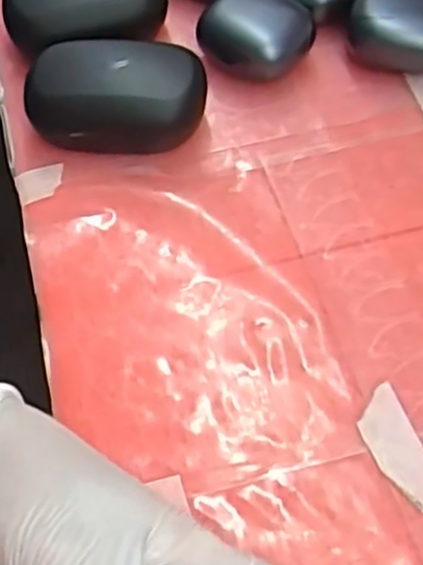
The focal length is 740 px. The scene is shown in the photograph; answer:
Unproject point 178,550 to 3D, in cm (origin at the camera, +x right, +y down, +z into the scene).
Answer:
(-1.0, 7.9, 22.8)

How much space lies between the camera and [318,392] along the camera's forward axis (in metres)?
0.300

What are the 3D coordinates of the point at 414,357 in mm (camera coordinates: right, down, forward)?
(81, 30, 307)

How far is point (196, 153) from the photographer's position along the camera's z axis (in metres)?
0.358

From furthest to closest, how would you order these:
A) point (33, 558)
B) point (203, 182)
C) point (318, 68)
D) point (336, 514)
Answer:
point (318, 68) > point (203, 182) > point (336, 514) > point (33, 558)

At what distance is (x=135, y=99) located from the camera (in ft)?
1.094

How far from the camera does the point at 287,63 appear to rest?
0.371m

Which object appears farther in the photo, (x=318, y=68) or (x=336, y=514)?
(x=318, y=68)

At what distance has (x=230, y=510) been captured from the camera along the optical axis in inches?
10.90

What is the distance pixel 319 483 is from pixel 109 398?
0.283ft

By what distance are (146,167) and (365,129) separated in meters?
0.111

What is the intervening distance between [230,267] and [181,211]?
3.7cm

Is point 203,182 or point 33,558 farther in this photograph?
point 203,182

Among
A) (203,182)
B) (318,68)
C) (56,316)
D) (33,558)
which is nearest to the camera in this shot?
(33,558)

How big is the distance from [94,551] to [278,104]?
0.245 m

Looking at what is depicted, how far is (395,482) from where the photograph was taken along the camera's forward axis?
0.927ft

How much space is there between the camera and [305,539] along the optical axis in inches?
10.70

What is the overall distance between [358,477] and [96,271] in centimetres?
13.7

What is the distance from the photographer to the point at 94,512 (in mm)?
214

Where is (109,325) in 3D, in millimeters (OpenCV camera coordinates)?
(-43, 18, 313)

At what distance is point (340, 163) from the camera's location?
1.174ft

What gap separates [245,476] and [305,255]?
10.1cm

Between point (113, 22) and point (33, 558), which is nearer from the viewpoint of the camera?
point (33, 558)
